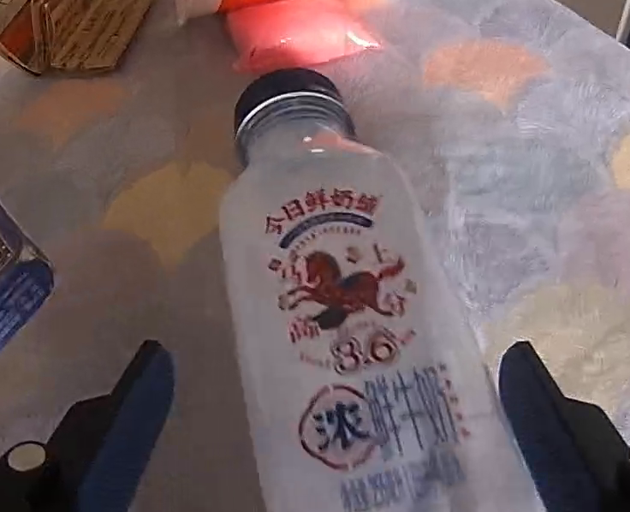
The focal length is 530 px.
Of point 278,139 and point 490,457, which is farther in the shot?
point 278,139

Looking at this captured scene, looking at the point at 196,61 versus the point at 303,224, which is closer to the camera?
the point at 303,224

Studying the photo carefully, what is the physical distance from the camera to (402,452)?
0.092 meters

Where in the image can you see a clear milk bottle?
(373, 350)

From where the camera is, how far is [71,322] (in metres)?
0.167

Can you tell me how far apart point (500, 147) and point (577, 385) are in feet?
0.313

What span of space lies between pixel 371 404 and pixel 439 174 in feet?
0.358

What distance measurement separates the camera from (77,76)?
0.245 metres

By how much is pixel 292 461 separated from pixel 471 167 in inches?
5.12

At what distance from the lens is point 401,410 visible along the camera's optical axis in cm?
9.7

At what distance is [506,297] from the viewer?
0.514 feet

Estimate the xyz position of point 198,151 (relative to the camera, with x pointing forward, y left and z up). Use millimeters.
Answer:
(204, 47, 41)

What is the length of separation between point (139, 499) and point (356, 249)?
0.095 metres

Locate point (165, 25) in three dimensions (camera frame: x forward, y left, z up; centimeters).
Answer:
(26.0, 8.3, 12.4)

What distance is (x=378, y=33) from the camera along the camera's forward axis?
234mm

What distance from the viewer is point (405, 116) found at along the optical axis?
20.3 centimetres

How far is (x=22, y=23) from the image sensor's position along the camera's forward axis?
0.236 metres

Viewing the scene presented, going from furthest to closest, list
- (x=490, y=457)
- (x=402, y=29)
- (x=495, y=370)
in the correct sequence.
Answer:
(x=402, y=29)
(x=495, y=370)
(x=490, y=457)
